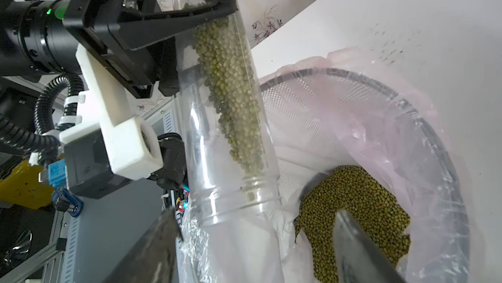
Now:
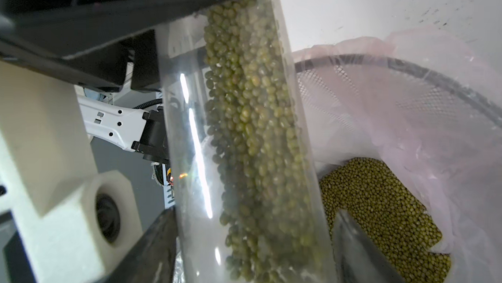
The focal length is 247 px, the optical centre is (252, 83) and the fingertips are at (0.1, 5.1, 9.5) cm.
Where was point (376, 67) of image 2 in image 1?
[320, 75]
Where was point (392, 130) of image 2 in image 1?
[345, 122]
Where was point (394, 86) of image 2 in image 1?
[334, 87]
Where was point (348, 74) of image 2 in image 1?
[307, 83]
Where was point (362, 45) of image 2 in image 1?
[311, 62]
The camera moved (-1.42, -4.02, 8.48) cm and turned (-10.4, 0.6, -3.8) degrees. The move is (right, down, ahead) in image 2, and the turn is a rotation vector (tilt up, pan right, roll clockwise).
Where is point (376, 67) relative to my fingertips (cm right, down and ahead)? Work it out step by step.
In image 1: (320, 75)
Lens distortion: small
With the camera's turn undone = (320, 75) rotated by (10.4, -0.6, 3.8) degrees = (321, 34)
Disparity in x = 321 - 376 = -55 px
Pixels from centre = 321 - 252 = 69 px
Depth = (focal length * move right - pixels from centre * move ahead) / disparity = (247 * (-1.42) - 69 * 8.48) / (-55) = (-350.74 - 585.12) / (-55) = -935.86 / (-55) = 17.0 cm
Right of the camera = (x - centre x) * depth / focal length = (376 - 252) * 17.0 / 247 = 8.5 cm
Down from the camera = (y - centre y) * depth / focal length = (67 - 83) * 17.0 / 247 = -1.1 cm
Offset = (right, down, depth) - fingertips = (8.5, -1.1, 17.0) - (0.1, 5.1, 9.5) = (8.4, -6.2, 7.5) cm
Would closing now pinch that exact spot? no
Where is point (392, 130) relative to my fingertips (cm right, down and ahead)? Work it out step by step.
In image 1: (345, 122)
Lens distortion: small
With the camera's turn undone = (345, 122) rotated by (10.4, -0.6, 3.8) degrees = (340, 83)
Disparity in x = 340 - 392 = -52 px
Pixels from centre = 340 - 252 = 88 px
Depth = (focal length * move right - pixels from centre * move ahead) / disparity = (247 * (-1.42) - 88 * 8.48) / (-52) = (-350.74 - 746.24) / (-52) = -1096.98 / (-52) = 21.1 cm
Right of the camera ~ 12.0 cm
Down from the camera ~ 3.7 cm
Offset = (right, down, depth) - fingertips = (12.0, 3.7, 21.1) - (0.1, 5.1, 9.5) = (11.9, -1.4, 11.6) cm
Would closing now pinch that exact spot? no
